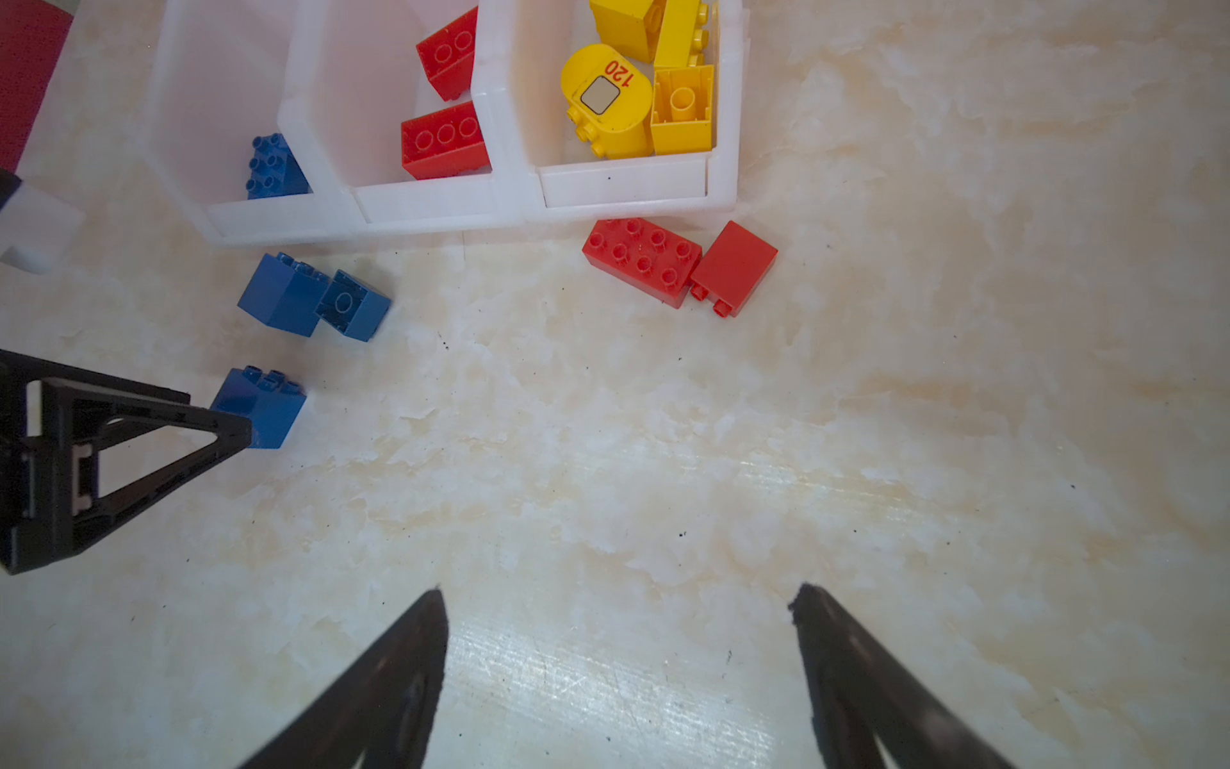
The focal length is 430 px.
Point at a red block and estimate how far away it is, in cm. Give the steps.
Location: (630, 249)
Opposite edges: (591, 230), (689, 277)
Size in the image = √((689 − 591)² + (277 − 230)²) = 109 px
Actual size ≈ 6.2 cm
Depth = focal length × actual size ÷ size in the image = 430 × 6.2 ÷ 109 = 24.5 cm
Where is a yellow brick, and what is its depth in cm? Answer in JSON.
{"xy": [681, 124], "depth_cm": 22.6}
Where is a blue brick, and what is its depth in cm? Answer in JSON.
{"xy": [262, 396], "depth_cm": 27.5}
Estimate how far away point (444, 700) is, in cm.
24.7
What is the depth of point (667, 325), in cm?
25.7
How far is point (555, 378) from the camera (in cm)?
26.6
